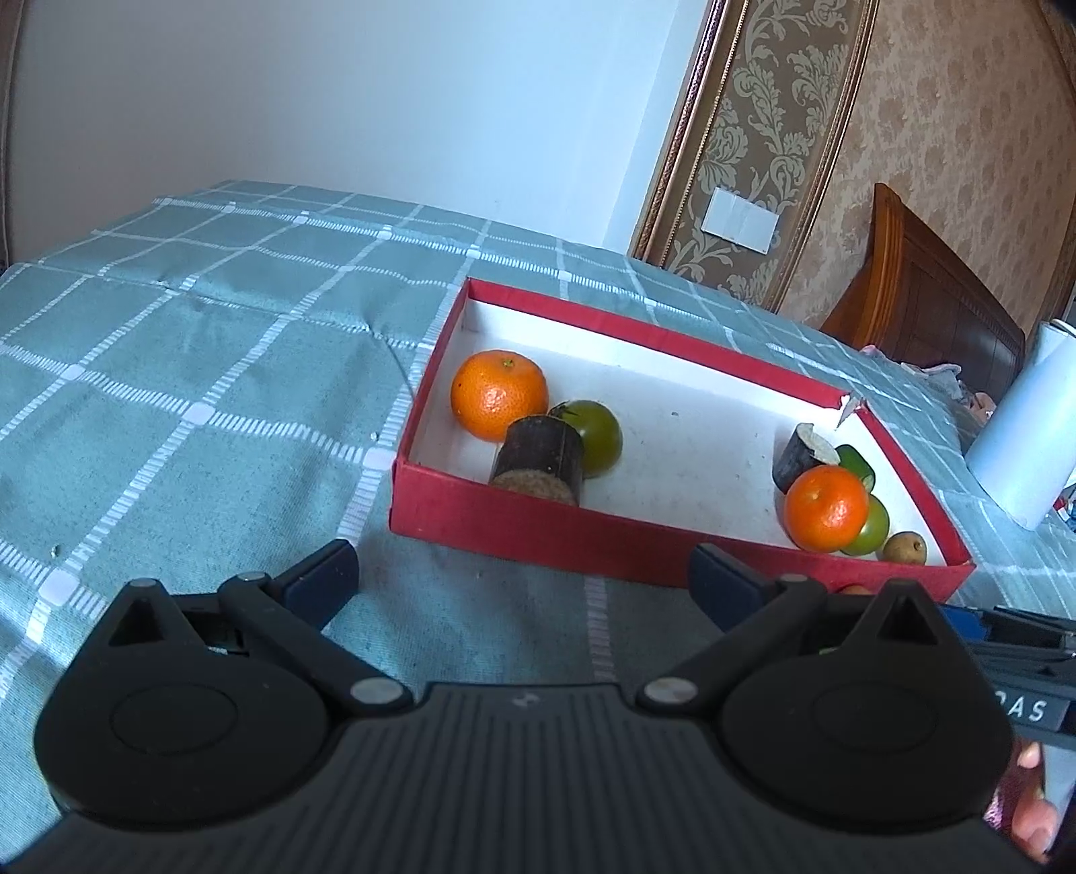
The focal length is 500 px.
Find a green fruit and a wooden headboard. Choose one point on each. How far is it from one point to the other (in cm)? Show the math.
Green fruit: at (599, 429), depth ≈ 20.7 cm
Wooden headboard: at (913, 302), depth ≈ 101.0 cm
Difference in the image plane ≈ 106.1 cm
Depth difference = 101.0 - 20.7 = 80.3 cm
Total distance = sqrt(difference in the image plane^2 + depth difference^2) = sqrt(106.1^2 + 80.3^2) = 133.1 cm
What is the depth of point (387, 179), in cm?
75.3
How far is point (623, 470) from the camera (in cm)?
23.7
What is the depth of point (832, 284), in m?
1.048
